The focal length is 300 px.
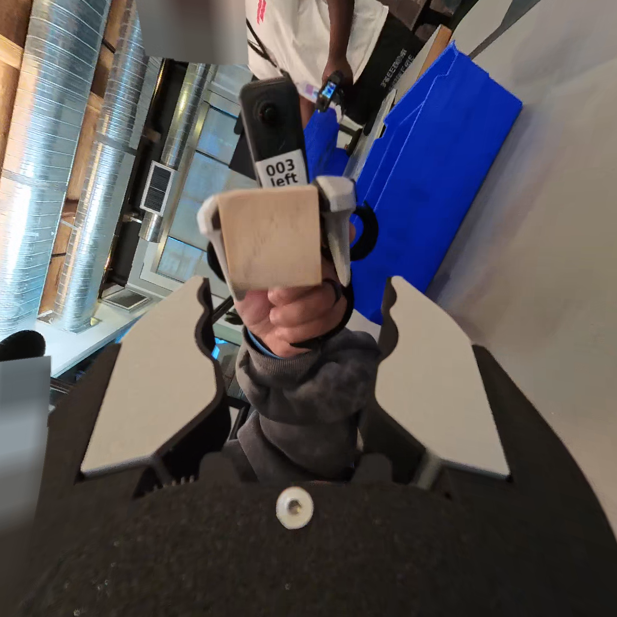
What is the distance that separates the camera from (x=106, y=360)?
80 millimetres

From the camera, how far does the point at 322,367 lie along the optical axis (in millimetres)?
325

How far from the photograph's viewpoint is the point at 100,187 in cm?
298.0

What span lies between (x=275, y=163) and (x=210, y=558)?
0.832ft

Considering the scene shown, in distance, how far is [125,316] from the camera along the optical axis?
4.27 meters

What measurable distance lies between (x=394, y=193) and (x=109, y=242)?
4017 millimetres

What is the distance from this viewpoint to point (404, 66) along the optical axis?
3.559 feet

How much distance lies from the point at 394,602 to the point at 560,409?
0.635 feet

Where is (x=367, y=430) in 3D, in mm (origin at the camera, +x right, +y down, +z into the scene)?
(15, 31, 80)

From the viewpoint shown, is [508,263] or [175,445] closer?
[175,445]

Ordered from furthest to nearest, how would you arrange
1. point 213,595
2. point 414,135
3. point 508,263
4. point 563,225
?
point 414,135
point 508,263
point 563,225
point 213,595

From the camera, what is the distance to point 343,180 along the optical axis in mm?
151

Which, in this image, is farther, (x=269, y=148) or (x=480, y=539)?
(x=269, y=148)

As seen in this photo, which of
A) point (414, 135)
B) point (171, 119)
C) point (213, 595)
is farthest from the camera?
point (171, 119)

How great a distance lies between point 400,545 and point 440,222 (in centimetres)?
35.7

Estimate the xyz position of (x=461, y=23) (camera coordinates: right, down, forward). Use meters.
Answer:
(0.334, -0.627, 0.652)

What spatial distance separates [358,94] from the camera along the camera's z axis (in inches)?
45.51

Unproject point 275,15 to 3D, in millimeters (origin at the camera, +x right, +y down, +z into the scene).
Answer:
(-117, -1035, 1025)

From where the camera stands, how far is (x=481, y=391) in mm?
76

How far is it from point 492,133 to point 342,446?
0.39 meters

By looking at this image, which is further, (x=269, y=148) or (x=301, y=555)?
(x=269, y=148)

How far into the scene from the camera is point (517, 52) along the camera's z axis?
0.38 m

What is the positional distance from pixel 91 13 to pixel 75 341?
9.816ft
